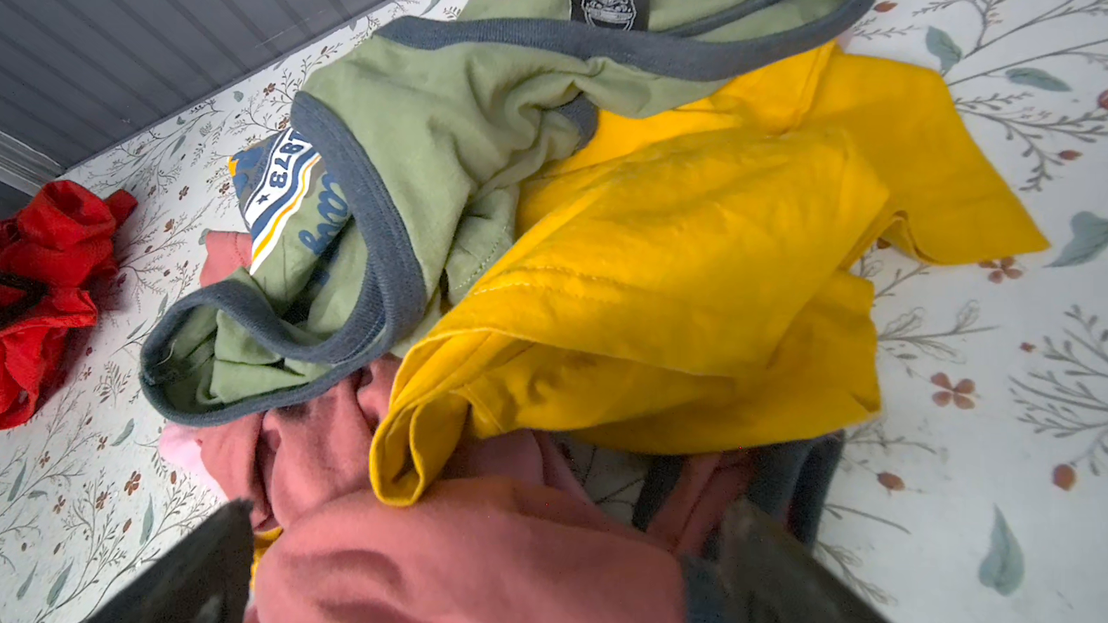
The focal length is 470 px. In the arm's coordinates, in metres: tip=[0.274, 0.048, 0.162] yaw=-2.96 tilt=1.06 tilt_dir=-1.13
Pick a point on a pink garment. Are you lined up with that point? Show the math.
Pink garment: pixel (491, 583)
Where the gripper would land if lowered vertically: (556, 536)
Gap right in the image ~ -0.016 m
Gap up in the image ~ -0.010 m
Image right, in the arm's axes = (cos(yaw), sin(yaw)) = (cos(-2.96), sin(-2.96)) = (-0.984, -0.181)
Image up, in the arm's axes = (-sin(yaw), cos(yaw)) = (0.181, -0.984)
Move = gap right * image right + gap up * image up = -0.016 * (-0.984, -0.181) + (-0.010) * (0.181, -0.984) = (0.014, 0.013) m
New position = tip + move = (0.274, 0.048) + (0.014, 0.013) = (0.288, 0.061) m
Distance to move = sqrt(0.014**2 + 0.013**2) = 0.019 m
Lined up (within 0.02 m)? 0.019 < 0.02, so yes
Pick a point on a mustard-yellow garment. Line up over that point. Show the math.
Mustard-yellow garment: pixel (664, 326)
Where the gripper would land if lowered vertically: (556, 536)
Gap right in the image ~ 0.039 m
Gap up in the image ~ 0.053 m
Image right, in the arm's axes = (cos(yaw), sin(yaw)) = (cos(-2.96), sin(-2.96)) = (-0.984, -0.181)
Image up, in the arm's axes = (-sin(yaw), cos(yaw)) = (0.181, -0.984)
Move = gap right * image right + gap up * image up = 0.039 * (-0.984, -0.181) + 0.053 * (0.181, -0.984) = (-0.029, -0.059) m
New position = tip + move = (0.274, 0.048) + (-0.029, -0.059) = (0.245, -0.011) m
Distance to move = sqrt((-0.029)**2 + (-0.059)**2) = 0.066 m
Already lined up (within 0.02 m)? 0.066 >= 0.02, so no
